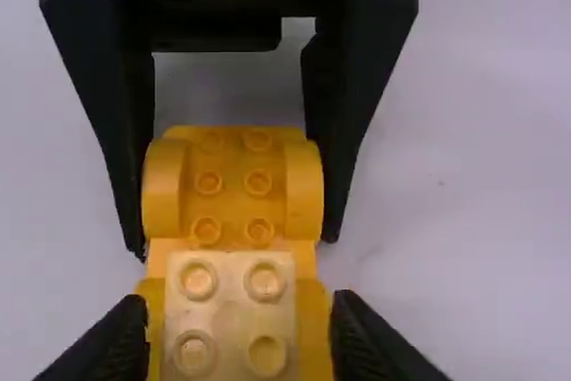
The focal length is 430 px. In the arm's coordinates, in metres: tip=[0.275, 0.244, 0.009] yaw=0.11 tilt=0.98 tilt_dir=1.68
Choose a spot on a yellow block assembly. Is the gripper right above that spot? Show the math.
Yellow block assembly: pixel (233, 195)
Where the gripper would land: (242, 327)
Error right in the image ≈ -0.003 m
Error up in the image ≈ 0.041 m
Image right, in the arm's axes = (cos(yaw), sin(yaw)) = (cos(0.11), sin(0.11)) = (0.994, 0.110)
Image up, in the arm's axes = (-sin(yaw), cos(yaw)) = (-0.110, 0.994)
Move = error right × image right + error up × image up = -0.003 × (0.994, 0.110) + 0.041 × (-0.110, 0.994) = (-0.007, 0.040) m
New position = tip + move = (0.275, 0.244) + (-0.007, 0.040) = (0.268, 0.284) m
Distance to move = √((-0.007)² + 0.040²) = 0.041 m
Lined up (within 0.02 m)? 0.041 ≥ 0.02, so no
